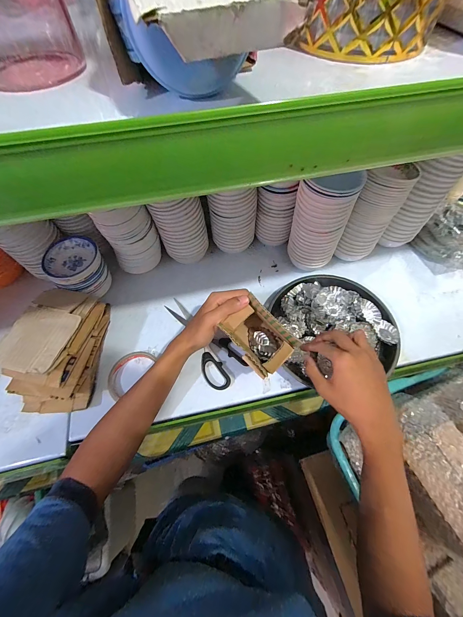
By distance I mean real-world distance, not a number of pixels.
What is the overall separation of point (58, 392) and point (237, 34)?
42.3 centimetres

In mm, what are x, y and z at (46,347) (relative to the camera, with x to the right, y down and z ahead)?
(-258, 54, 350)

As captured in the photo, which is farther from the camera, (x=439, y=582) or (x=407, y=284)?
(x=407, y=284)

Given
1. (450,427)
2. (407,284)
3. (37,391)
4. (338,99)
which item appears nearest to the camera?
(338,99)

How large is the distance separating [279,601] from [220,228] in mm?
528

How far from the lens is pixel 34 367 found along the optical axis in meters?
0.335

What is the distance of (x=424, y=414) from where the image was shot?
33.4 cm

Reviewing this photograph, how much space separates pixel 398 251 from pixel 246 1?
0.581 meters

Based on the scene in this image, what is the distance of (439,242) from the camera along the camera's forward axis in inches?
19.64

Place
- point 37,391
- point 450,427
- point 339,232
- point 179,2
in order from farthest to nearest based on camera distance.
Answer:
point 339,232
point 37,391
point 450,427
point 179,2

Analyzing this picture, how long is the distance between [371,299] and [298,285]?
0.444ft

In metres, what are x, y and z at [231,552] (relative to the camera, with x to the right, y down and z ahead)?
(0.000, 0.355, 0.365)

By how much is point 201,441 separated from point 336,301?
0.376 metres

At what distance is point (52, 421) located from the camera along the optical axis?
38.8 cm

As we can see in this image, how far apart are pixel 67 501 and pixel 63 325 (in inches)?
8.72

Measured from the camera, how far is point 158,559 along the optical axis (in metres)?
0.360

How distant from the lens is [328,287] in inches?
18.45

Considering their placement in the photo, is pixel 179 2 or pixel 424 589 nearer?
pixel 179 2

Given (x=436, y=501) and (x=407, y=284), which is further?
(x=407, y=284)

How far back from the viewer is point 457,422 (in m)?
0.349

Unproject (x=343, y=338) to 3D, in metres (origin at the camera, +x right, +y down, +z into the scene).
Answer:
(0.162, 0.043, 0.362)

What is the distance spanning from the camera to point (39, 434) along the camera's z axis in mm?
383

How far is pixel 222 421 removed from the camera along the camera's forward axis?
513 mm
